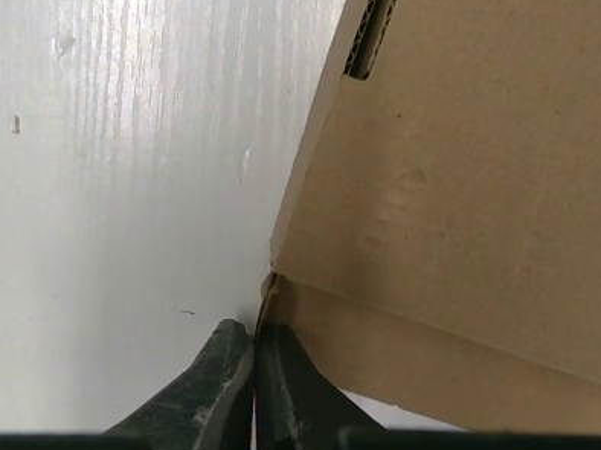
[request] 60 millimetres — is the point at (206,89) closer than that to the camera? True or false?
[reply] false
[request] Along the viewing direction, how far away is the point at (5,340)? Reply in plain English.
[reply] I'd estimate 156 millimetres.
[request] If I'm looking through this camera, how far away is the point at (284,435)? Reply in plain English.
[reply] It's roughly 77 millimetres from the lens.
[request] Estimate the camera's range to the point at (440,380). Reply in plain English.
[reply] I'd estimate 148 millimetres.
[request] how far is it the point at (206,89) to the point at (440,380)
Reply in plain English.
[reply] Just about 90 millimetres.
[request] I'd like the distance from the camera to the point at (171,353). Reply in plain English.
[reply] Somewhere near 157 millimetres.
